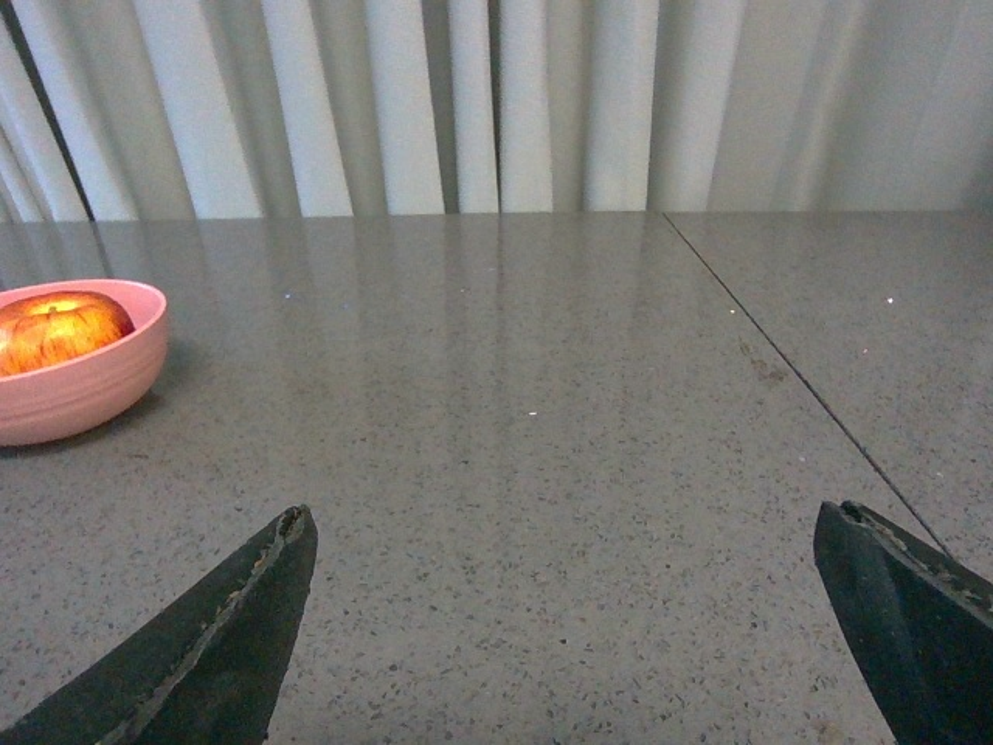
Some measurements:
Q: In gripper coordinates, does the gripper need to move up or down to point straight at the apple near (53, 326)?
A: Down
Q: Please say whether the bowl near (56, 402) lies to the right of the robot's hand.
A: No
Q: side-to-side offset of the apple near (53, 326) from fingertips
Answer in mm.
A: Left: 237 mm
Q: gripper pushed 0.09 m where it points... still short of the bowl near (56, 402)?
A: Yes
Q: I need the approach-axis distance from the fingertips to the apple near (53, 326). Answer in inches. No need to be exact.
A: 8 in
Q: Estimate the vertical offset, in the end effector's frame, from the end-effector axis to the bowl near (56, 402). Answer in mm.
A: Down: 84 mm
